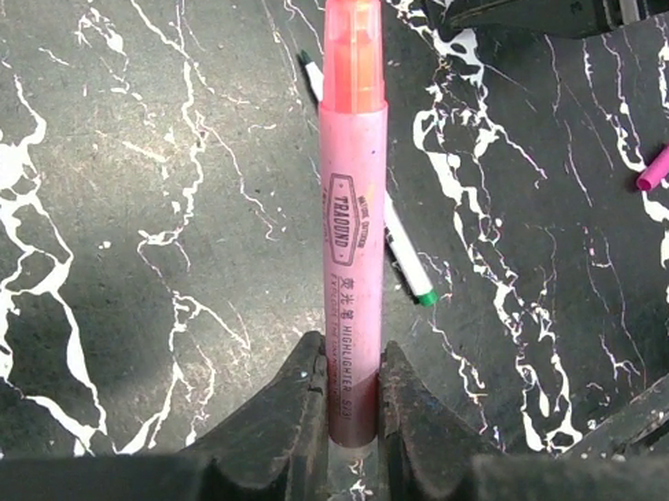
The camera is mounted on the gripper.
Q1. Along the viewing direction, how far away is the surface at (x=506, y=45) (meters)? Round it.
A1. 0.33

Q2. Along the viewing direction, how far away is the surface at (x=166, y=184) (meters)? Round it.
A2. 0.25

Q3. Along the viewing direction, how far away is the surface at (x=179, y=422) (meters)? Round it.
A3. 0.25

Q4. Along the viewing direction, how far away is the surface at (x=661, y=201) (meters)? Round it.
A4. 0.38

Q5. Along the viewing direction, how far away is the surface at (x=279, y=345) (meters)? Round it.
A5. 0.27

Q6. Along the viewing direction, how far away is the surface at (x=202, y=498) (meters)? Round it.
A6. 0.04

